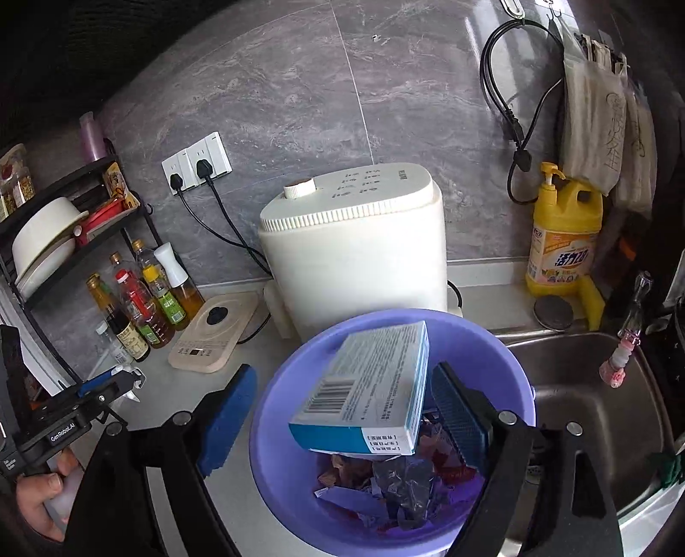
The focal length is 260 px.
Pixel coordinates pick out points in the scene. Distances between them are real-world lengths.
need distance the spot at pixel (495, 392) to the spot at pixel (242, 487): I'd say 12.8 inches.
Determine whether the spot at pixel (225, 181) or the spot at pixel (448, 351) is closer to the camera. The nearer one is the spot at pixel (448, 351).
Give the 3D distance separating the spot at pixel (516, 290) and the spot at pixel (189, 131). About 28.3 inches apart.
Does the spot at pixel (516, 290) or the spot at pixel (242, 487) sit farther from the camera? I'd go with the spot at pixel (516, 290).
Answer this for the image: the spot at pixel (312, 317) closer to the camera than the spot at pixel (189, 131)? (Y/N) Y
